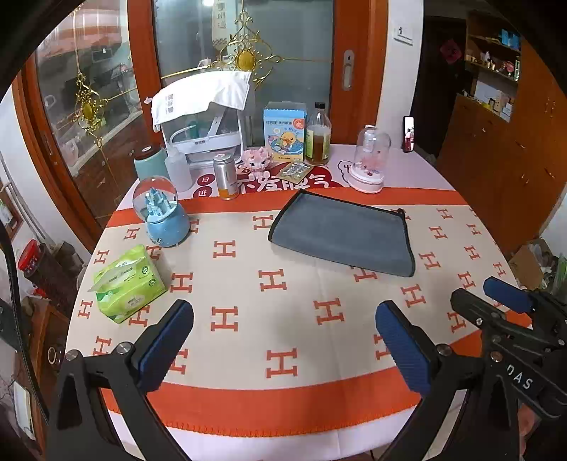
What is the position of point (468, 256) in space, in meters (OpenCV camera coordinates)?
(0.477, 0.043, 0.404)

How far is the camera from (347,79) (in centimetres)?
59.8

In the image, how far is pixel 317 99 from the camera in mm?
675

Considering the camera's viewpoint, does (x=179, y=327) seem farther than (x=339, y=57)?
No

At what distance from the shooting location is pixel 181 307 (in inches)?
3.87

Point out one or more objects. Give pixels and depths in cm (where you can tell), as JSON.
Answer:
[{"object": "grey towel", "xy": [344, 234], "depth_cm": 44.4}, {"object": "white rack", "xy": [202, 124], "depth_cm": 55.9}, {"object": "can", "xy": [226, 176], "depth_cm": 49.0}, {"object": "green tissue pack", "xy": [128, 284], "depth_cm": 30.6}, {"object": "glass dome", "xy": [369, 163]}, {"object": "blue snow globe", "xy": [161, 213], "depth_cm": 39.4}]

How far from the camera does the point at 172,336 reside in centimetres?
8.5

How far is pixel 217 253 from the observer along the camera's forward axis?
426mm

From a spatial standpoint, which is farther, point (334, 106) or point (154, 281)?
point (334, 106)

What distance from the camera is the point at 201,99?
0.46 metres

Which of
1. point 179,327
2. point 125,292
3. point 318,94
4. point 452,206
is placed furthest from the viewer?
point 318,94

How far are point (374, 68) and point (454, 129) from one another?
1746mm

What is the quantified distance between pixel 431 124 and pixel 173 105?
10.057 feet

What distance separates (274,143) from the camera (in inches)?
24.57

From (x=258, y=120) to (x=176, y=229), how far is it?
0.53m

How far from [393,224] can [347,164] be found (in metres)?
0.30

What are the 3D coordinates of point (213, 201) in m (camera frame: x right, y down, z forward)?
(-0.174, -0.098, 0.534)

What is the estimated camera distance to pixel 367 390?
0.25 meters
